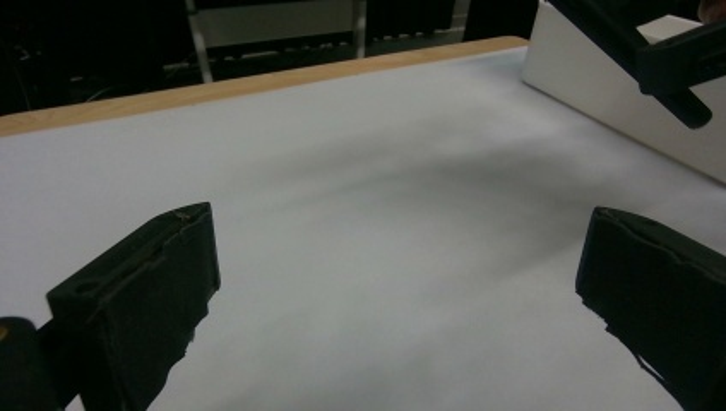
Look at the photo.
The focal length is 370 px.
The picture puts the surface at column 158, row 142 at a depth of 337 millimetres.
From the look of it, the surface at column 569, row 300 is 229 millimetres from the camera.
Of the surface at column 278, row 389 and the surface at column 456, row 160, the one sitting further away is the surface at column 456, row 160.
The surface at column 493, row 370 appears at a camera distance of 193 millimetres.
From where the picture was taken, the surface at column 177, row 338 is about 74 millimetres away.
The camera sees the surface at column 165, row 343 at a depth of 70 millimetres.
